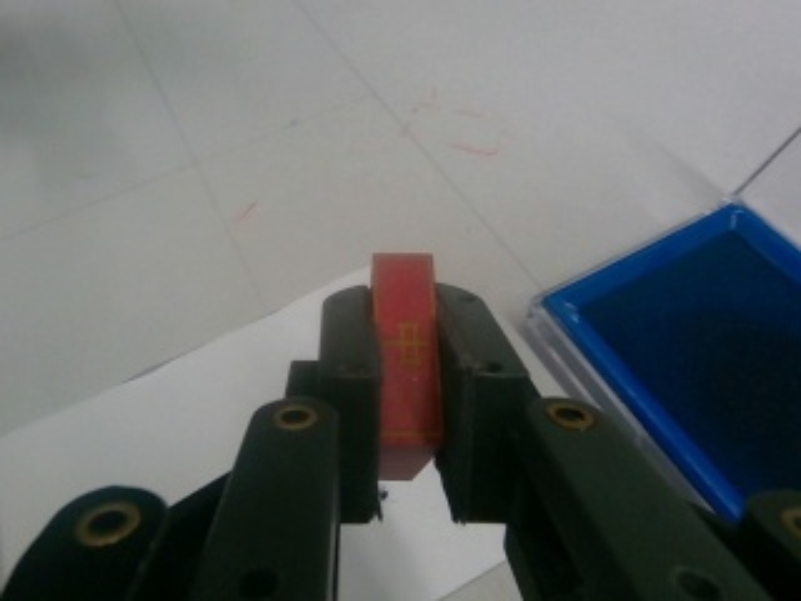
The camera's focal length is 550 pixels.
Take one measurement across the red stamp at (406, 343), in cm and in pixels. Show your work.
Actual size ≈ 4.1 cm
Opposite edges: (402, 252), (412, 478)
Apparent size = sqrt((412 - 402)^2 + (478 - 252)^2) = 226 px
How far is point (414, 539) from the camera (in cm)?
15.4
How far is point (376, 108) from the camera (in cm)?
25.6
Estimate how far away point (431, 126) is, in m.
0.247
